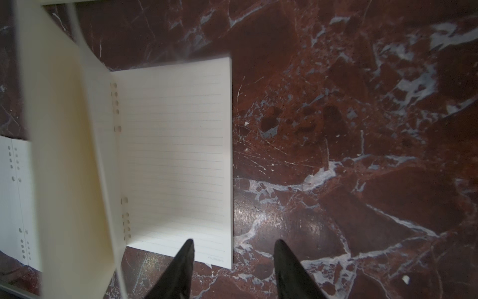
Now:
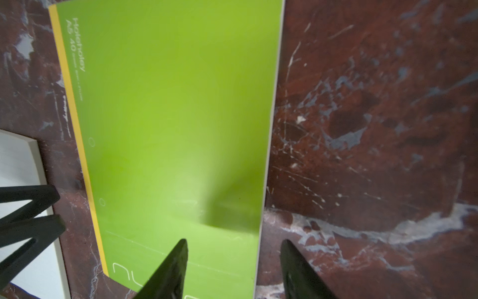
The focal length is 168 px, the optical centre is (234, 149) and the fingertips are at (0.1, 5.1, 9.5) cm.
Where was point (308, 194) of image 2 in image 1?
[256, 166]
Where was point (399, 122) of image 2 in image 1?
[293, 121]
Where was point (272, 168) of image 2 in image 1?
[235, 152]
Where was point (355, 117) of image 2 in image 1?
[272, 120]
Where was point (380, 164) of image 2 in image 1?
[289, 143]
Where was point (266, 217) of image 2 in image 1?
[235, 184]
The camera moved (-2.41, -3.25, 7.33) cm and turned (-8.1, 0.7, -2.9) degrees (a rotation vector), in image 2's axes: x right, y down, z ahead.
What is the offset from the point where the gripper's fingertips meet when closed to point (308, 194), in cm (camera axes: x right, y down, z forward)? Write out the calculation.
Same point in image 1: (256, 166)
Lens distortion: small
Corrected for the turn = (256, 166) rotated by (8.1, -0.7, 2.9) degrees = (254, 143)
Disparity in x = 254 - 308 = -54 px
Pixels from centre = 254 - 234 = 20 px
Depth = (focal length × move right - pixels from centre × move ahead) / disparity = (168 × (-2.41) - 20 × 7.33) / (-54) = (-404.88 - 146.6) / (-54) = -551.48 / (-54) = 10.2 cm
Right of the camera = (x - centre x) × depth / focal length = (308 - 234) × 10.2 / 168 = 4.5 cm
Down from the camera = (y - centre y) × depth / focal length = (194 - 149) × 10.2 / 168 = 2.7 cm
Offset = (right, down, depth) - fingertips = (4.5, 2.7, 10.2) - (0.1, 5.1, 9.5) = (4.4, -2.4, 0.7) cm
Between the fingers? no
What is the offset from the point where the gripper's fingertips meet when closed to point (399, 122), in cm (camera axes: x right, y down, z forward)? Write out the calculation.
Same point in image 1: (293, 121)
Lens distortion: small
Corrected for the turn = (293, 121) rotated by (8.1, -0.7, 2.9) degrees = (295, 99)
Disparity in x = 295 - 399 = -104 px
Pixels from centre = 295 - 234 = 61 px
Depth = (focal length × move right - pixels from centre × move ahead) / disparity = (168 × (-2.41) - 61 × 7.33) / (-104) = (-404.88 - 447.13) / (-104) = -852.01 / (-104) = 8.2 cm
Right of the camera = (x - centre x) × depth / focal length = (399 - 234) × 8.2 / 168 = 8.1 cm
Down from the camera = (y - centre y) × depth / focal length = (122 - 149) × 8.2 / 168 = -1.3 cm
Offset = (right, down, depth) - fingertips = (8.1, -1.3, 8.2) - (0.1, 5.1, 9.5) = (8.0, -6.4, -1.3) cm
Between the fingers? no
